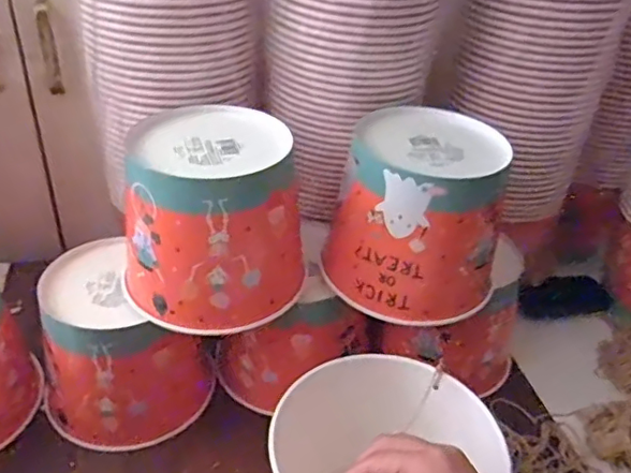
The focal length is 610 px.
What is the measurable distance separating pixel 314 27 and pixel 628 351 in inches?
19.51

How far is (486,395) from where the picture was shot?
0.669 m

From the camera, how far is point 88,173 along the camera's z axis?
772 mm

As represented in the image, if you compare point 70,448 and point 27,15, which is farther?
point 27,15

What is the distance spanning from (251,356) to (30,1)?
0.442 m

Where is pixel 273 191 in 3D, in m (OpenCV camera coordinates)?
(-0.033, -0.035, 0.472)

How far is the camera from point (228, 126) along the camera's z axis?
1.715 feet

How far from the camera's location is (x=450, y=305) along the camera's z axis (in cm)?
53.6

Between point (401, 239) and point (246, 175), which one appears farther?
point (401, 239)

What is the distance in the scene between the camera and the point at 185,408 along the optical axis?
575 millimetres

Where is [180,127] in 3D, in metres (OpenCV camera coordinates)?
(-0.115, -0.094, 0.522)

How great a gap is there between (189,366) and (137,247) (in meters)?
0.138

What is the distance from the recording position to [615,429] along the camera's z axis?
59.0cm

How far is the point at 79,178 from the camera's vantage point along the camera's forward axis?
2.553ft

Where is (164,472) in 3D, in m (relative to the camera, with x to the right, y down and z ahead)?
(-0.136, 0.213, 0.552)

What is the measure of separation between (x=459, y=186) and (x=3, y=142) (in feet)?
2.012

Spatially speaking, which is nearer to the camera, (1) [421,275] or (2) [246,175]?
(2) [246,175]

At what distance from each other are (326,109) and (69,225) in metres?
0.435

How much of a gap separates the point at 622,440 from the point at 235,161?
448 millimetres

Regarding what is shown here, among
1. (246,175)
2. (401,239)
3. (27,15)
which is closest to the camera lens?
(246,175)

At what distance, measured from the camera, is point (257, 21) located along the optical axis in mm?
554

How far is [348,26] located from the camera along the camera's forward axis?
0.527 m

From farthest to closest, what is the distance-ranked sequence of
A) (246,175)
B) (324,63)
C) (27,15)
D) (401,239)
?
(27,15) > (324,63) > (401,239) > (246,175)
